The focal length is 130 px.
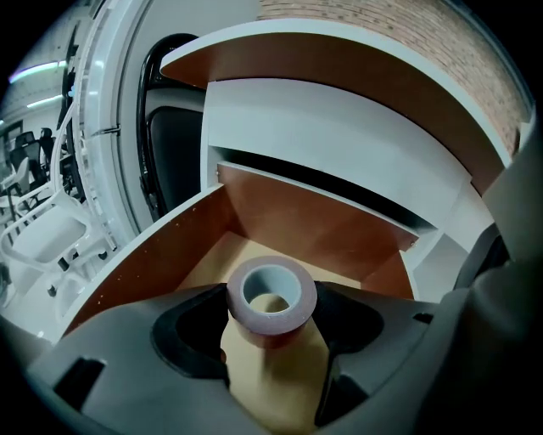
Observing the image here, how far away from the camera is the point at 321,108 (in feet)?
0.28

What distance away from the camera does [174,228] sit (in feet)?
0.39

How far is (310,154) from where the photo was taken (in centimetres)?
10.8

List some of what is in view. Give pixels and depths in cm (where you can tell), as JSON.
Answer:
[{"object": "open drawer", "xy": [153, 255], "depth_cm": 9.9}, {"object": "brown tape roll", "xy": [272, 296]}]

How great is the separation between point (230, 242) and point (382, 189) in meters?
0.23

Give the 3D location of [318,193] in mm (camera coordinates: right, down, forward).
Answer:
(53, -27, 136)

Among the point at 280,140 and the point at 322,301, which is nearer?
the point at 322,301

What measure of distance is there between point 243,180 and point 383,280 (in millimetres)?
252

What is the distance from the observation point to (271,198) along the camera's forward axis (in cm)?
16.3

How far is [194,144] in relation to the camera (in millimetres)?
338

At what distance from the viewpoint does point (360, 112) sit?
0.07 meters

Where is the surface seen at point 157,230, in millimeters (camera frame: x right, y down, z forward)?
(-108, 12, 98)

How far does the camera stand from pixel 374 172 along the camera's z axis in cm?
9.4

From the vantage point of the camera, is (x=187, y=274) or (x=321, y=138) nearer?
(x=321, y=138)

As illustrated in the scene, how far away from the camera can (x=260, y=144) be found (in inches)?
4.67

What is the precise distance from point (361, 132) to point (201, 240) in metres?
0.22

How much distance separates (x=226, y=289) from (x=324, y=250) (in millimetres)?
153

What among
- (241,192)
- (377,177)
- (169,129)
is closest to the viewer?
(377,177)
